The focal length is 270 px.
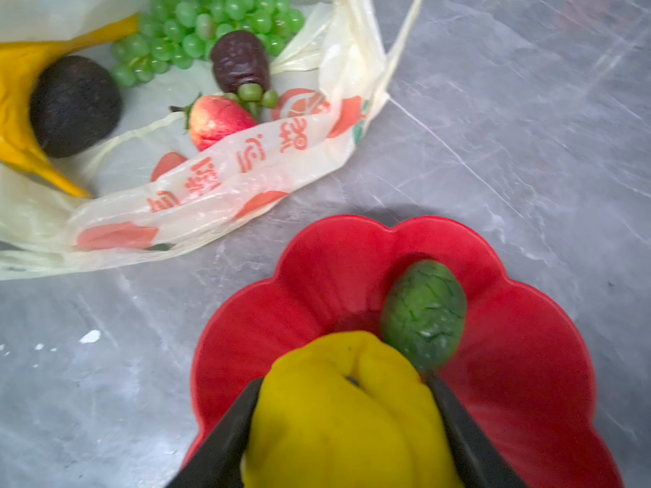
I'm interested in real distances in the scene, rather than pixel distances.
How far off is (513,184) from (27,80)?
409 millimetres

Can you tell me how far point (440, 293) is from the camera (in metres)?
0.172

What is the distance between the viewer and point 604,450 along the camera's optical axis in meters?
0.149

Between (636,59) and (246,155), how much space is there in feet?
1.543

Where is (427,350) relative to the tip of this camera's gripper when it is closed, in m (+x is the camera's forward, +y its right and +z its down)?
(0.070, 0.058, 0.013)

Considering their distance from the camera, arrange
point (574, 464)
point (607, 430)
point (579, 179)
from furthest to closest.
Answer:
1. point (579, 179)
2. point (607, 430)
3. point (574, 464)

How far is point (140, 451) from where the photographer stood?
20.1 cm

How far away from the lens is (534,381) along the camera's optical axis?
180 millimetres

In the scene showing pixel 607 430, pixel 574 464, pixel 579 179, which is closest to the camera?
pixel 574 464

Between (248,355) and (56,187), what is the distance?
0.207 metres

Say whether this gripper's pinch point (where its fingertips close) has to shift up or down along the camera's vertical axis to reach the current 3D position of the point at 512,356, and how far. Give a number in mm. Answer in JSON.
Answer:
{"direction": "down", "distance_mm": 28}

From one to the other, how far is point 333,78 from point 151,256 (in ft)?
0.640

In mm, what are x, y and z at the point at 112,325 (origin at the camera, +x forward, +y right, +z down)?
(225, -164, 59)

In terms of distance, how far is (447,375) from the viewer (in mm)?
208

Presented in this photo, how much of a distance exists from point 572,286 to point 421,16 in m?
0.327

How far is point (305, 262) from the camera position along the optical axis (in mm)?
200

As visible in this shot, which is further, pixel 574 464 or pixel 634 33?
pixel 634 33

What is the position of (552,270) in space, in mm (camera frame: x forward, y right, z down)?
(231, 201, 22)

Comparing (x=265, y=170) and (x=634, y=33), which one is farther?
(x=634, y=33)

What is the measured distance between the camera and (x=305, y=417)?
0.241ft

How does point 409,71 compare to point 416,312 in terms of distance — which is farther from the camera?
point 409,71

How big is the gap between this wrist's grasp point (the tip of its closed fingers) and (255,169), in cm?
15.5

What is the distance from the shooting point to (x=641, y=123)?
0.899ft

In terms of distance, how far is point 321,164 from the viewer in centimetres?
21.3

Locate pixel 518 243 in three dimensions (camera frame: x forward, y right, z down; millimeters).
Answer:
(238, 175, -1)

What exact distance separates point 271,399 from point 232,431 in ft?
0.040

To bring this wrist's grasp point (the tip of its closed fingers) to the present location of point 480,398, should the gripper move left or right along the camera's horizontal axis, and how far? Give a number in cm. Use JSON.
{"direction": "right", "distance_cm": 11.0}
